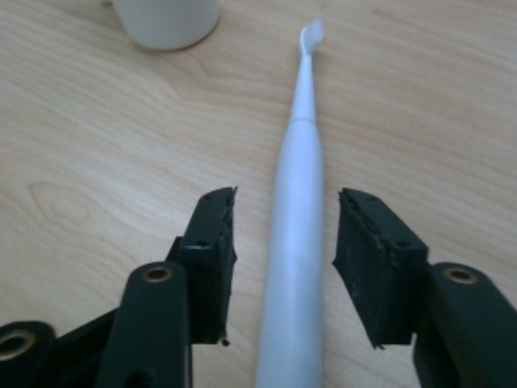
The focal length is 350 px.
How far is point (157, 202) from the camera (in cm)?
19.0
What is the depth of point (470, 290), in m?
0.06
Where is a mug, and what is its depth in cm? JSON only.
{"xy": [167, 25], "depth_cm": 22.8}
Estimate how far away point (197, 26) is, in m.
0.24
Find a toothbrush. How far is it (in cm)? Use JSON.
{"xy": [288, 359], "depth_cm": 13.4}
